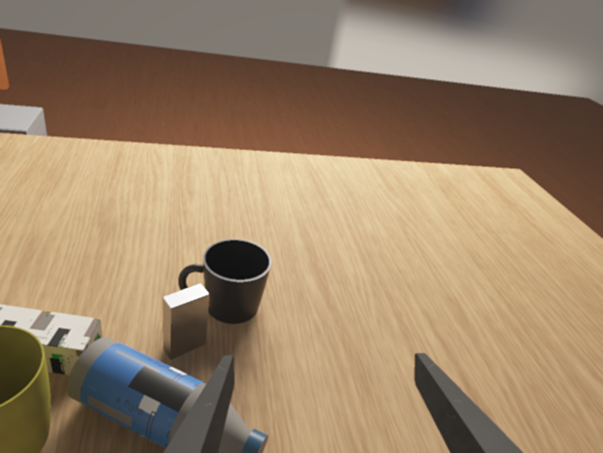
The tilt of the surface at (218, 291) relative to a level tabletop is 85 degrees.
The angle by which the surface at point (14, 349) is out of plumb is 2 degrees.
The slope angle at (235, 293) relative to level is 85 degrees.
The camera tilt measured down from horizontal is 33 degrees.
